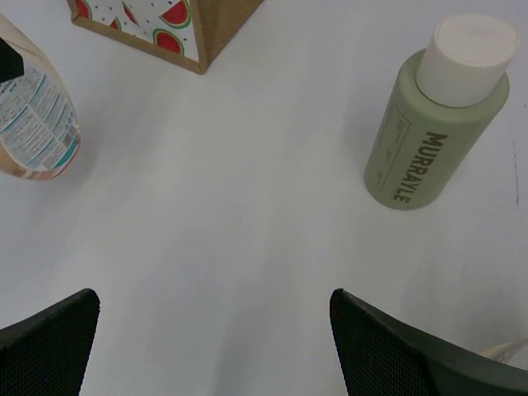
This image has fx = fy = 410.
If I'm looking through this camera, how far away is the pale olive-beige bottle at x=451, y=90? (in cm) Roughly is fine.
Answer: That's 25 centimeters.
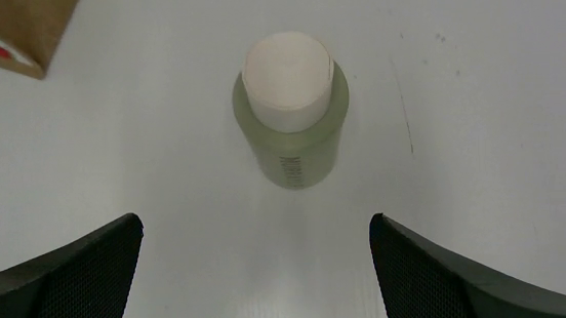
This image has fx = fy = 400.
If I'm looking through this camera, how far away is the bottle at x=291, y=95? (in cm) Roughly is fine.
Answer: That's 20 centimeters.
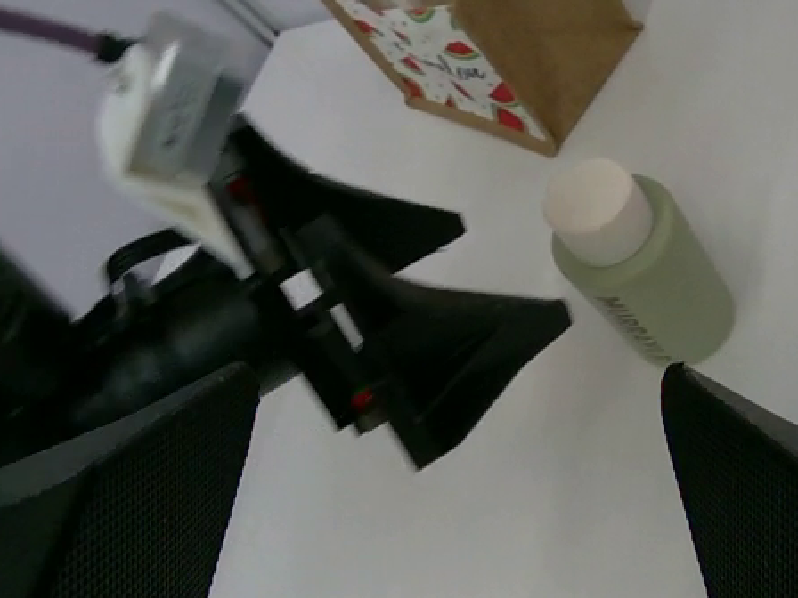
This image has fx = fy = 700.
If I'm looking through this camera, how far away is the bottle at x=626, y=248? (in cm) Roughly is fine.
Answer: That's 35 centimeters.
